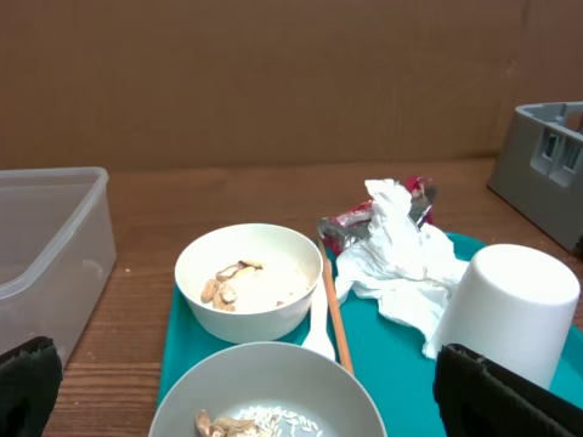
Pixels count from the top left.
Q1. Looking at this frame, should the TCP go left to align with the slim wooden stick? (yes/no)
A1. no

Q2. Measured only along the gripper's pointing direction, how far away from the fingertips is the slim wooden stick? In metres, please.
A2. 0.16 meters

Q3. How far must the arm move sideways so the gripper is aligned with the cup? In metres, please.
A3. 0.15 meters right

